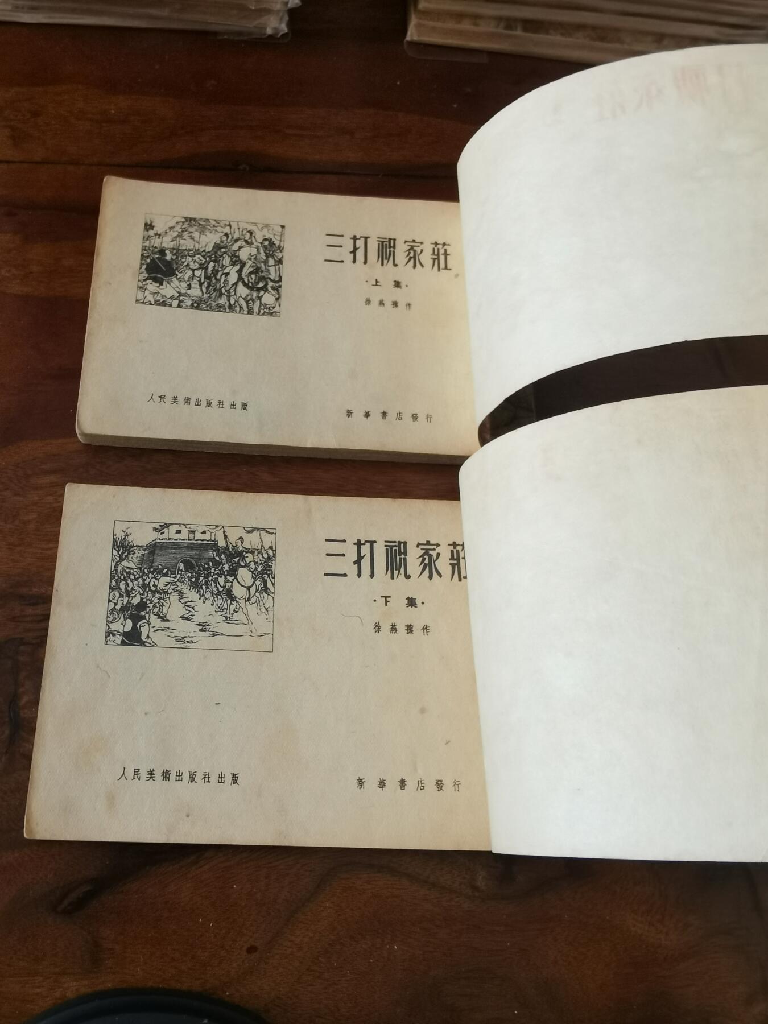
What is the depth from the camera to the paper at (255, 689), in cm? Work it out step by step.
Edge pixels: (43, 666), (473, 666)
Actual size across the line of sight ≈ 13.0 cm
Size in the image = 473 − 43 = 430 px
Focal length ≈ 800 px
Distance from the camera = focal length × actual size / size in the image = 800 × 13.0 / 430 = 24.2 cm
